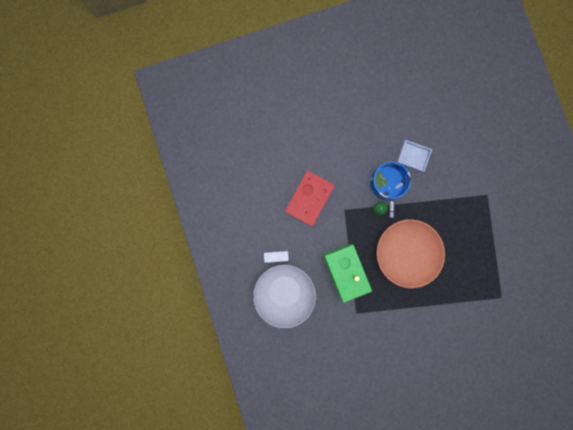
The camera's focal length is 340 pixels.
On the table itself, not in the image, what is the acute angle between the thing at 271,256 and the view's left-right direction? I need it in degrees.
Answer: Approximately 4°.
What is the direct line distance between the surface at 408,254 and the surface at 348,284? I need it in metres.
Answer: Approximately 0.210 m.
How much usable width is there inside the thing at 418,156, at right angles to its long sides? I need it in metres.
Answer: Approximately 0.063 m.
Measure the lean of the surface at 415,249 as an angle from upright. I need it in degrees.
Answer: Approximately 89°.
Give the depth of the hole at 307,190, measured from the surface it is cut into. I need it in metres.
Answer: Approximately 0.012 m.
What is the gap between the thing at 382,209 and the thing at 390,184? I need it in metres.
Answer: Approximately 0.010 m.
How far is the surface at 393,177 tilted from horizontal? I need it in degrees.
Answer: Approximately 0°.
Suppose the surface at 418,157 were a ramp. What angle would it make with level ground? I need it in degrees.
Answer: Approximately 0°.
